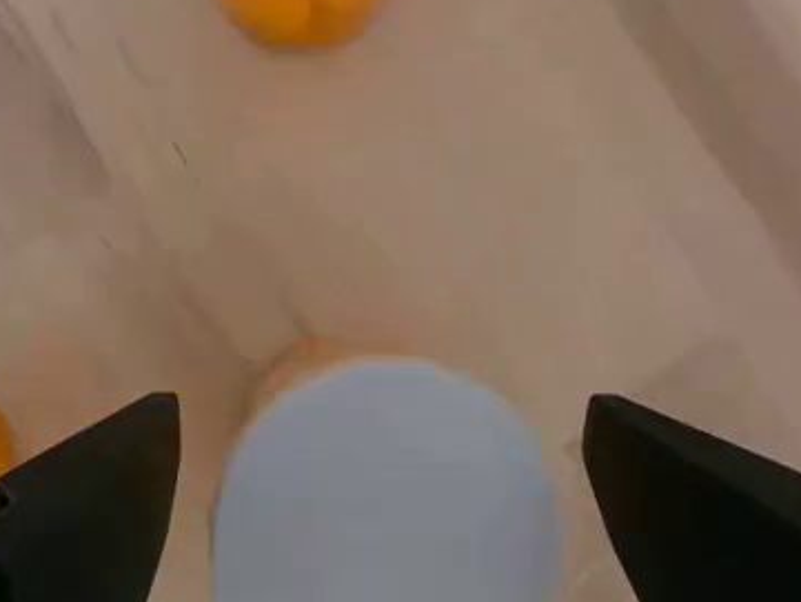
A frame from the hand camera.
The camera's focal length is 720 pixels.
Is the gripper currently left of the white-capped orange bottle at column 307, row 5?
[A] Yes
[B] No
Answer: B
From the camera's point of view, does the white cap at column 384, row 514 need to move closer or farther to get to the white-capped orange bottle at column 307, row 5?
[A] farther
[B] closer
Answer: A
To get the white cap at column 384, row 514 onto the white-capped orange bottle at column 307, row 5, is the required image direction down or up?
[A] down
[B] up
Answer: B
